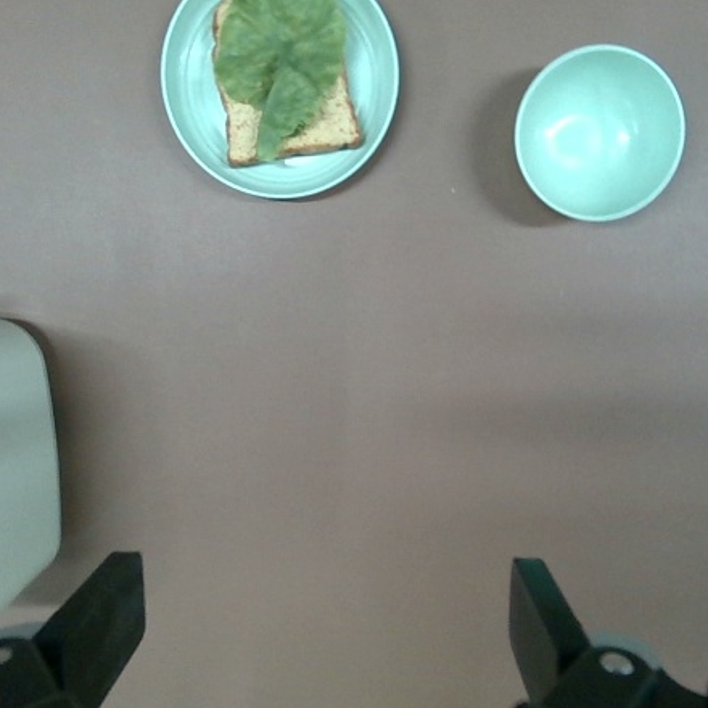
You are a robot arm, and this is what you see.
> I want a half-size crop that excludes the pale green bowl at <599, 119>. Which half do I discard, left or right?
right
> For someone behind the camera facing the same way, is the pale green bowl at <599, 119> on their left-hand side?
no
